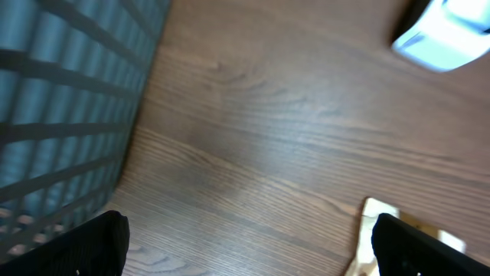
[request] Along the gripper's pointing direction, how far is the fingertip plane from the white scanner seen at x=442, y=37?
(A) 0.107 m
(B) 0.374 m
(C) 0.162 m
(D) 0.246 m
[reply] (D) 0.246 m
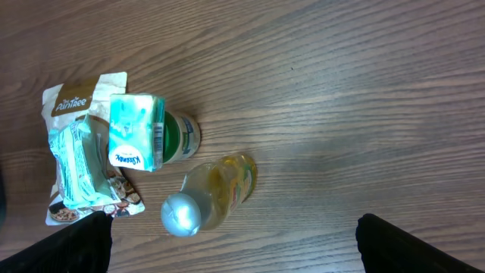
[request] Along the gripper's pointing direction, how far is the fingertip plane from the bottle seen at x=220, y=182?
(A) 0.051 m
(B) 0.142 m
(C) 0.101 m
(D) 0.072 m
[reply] (C) 0.101 m
